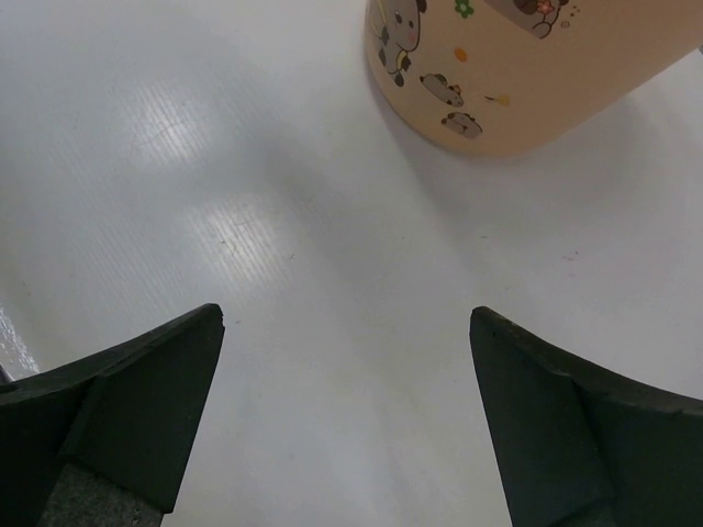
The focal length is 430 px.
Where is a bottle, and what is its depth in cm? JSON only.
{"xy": [491, 77], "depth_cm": 25.9}
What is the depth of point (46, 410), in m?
0.068
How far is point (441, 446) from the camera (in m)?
0.319
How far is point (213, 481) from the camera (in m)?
0.283
